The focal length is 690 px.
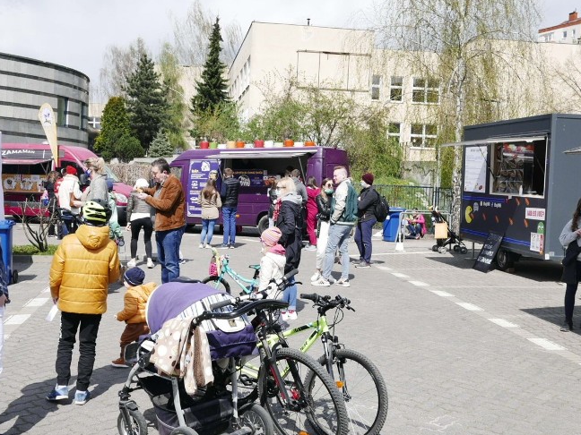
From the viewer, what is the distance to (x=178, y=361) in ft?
13.4

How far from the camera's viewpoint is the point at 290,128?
1177 inches

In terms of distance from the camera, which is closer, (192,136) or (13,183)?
(13,183)

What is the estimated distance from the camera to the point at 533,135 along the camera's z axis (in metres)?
13.3

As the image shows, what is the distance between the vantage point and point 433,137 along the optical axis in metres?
22.7

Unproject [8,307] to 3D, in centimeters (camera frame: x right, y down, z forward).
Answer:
(-386, 123, 932)

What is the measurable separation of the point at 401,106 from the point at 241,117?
1743 centimetres

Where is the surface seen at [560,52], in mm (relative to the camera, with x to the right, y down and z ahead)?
(19327, -11832, 49688)

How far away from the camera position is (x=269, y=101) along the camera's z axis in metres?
33.7

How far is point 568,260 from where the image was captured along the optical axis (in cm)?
887

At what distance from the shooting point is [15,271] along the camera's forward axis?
11591 millimetres

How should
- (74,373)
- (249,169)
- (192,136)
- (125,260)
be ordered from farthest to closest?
(192,136)
(249,169)
(125,260)
(74,373)

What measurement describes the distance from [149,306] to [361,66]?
20.1 meters

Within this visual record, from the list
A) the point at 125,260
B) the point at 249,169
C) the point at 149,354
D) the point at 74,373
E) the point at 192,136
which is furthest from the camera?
the point at 192,136

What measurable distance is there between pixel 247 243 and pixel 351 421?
14.5m

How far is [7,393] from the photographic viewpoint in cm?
569

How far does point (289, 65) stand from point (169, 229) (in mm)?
33503

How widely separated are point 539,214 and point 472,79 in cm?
912

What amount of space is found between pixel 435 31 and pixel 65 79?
36.9m

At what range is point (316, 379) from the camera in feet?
14.3

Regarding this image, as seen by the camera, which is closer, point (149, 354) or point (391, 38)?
point (149, 354)

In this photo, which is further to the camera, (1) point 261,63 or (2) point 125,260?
(1) point 261,63

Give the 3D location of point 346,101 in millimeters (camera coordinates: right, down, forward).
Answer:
(2415, -5011, 29748)
